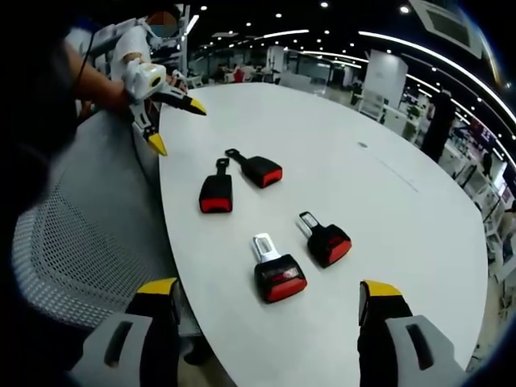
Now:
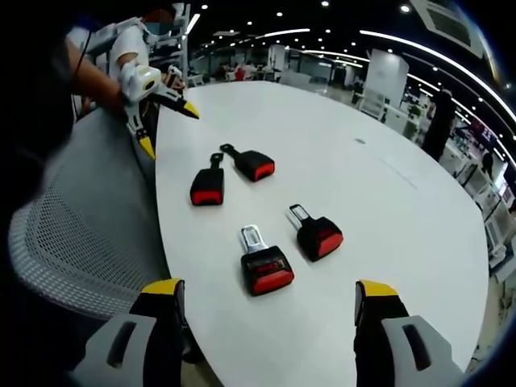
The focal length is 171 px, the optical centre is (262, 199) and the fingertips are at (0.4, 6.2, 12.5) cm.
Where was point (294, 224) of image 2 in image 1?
[304, 232]
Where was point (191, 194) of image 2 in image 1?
[200, 202]
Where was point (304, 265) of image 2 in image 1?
[315, 272]
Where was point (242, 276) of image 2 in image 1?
[255, 285]
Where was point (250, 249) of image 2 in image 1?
[263, 258]
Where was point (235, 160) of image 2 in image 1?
[241, 165]
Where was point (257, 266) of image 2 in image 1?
[272, 275]
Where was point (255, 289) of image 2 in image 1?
[270, 298]
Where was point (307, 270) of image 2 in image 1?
[318, 276]
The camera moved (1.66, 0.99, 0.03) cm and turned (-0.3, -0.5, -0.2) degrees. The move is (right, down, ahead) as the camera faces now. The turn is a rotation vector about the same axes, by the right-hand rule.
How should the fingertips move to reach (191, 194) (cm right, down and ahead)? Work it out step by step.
In image 1: (200, 202)
Lens distortion: too large to triangulate
Depth ≈ 24.8 cm
Right of the camera ≈ -11.0 cm
Down from the camera ≈ -0.7 cm
From the fingertips = (right, down, depth) − fingertips = (-11.0, -0.7, 24.8) − (0.4, 6.2, 12.5) = (-11.4, -6.9, 12.3) cm
Between the fingers? no
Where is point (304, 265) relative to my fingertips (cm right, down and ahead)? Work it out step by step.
In image 1: (315, 272)
Lens distortion: too large to triangulate
Depth ≈ 20.1 cm
Right of the camera ≈ 5.3 cm
Down from the camera ≈ 8.4 cm
From the fingertips = (right, down, depth) − fingertips = (5.3, 8.4, 20.1) − (0.4, 6.2, 12.5) = (4.9, 2.2, 7.6) cm
Between the fingers? no
